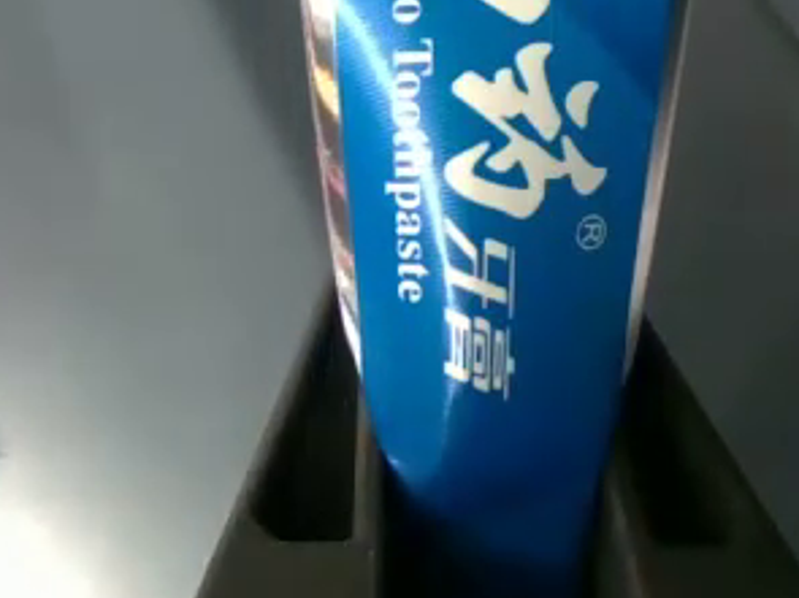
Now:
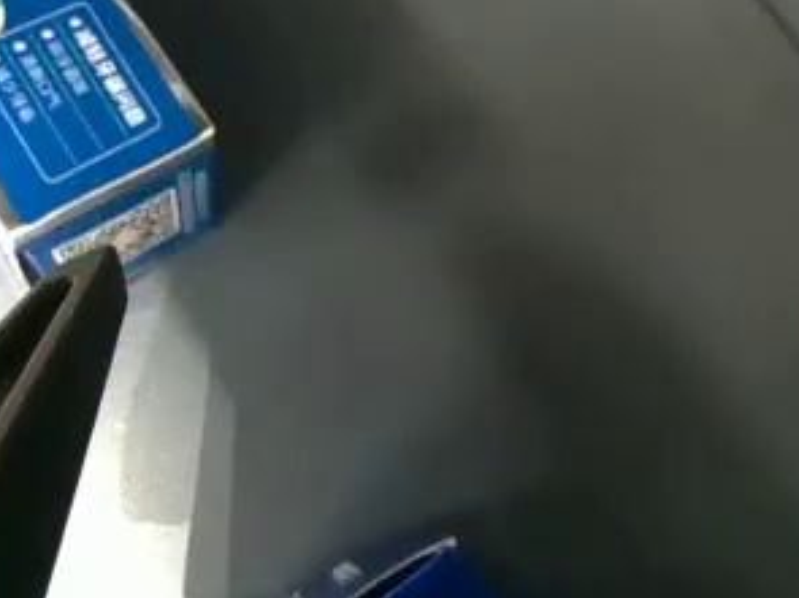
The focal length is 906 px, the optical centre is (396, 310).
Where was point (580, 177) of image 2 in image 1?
out of view
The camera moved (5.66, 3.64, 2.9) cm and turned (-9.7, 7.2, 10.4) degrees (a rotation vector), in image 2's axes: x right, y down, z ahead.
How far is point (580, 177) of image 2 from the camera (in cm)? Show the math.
In image 1: out of view, so can't triangulate
Estimated depth ≈ 20.3 cm
